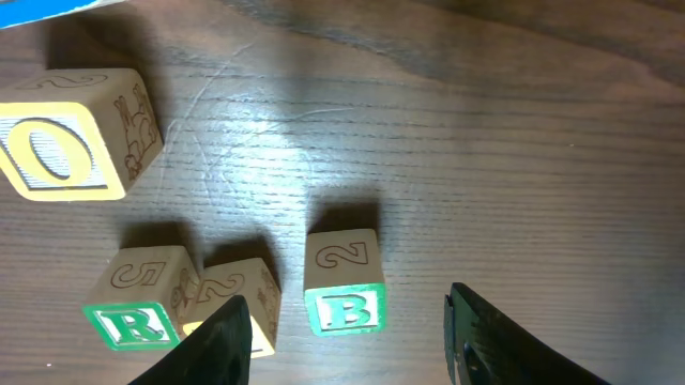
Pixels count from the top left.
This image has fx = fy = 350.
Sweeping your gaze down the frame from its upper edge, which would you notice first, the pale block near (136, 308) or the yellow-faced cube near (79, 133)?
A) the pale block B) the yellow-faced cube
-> B)
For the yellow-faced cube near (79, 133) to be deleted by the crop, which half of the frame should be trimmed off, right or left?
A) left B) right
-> A)
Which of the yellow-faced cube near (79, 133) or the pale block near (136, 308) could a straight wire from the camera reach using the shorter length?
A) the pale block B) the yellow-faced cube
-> B)
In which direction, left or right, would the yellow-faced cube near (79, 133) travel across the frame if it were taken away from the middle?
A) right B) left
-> B)
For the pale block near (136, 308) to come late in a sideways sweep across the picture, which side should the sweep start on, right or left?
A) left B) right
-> B)
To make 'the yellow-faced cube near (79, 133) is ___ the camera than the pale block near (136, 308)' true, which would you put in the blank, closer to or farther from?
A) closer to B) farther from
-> A)
